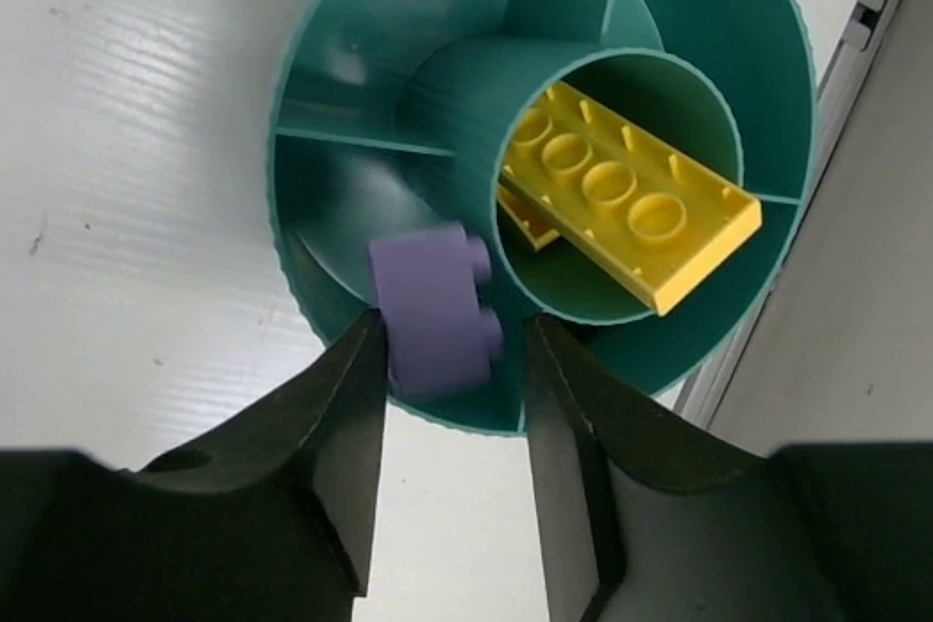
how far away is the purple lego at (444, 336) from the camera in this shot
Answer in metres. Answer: 0.141 metres
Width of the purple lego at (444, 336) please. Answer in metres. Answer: 0.018 metres
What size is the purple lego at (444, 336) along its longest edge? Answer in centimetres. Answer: 3.3 centimetres
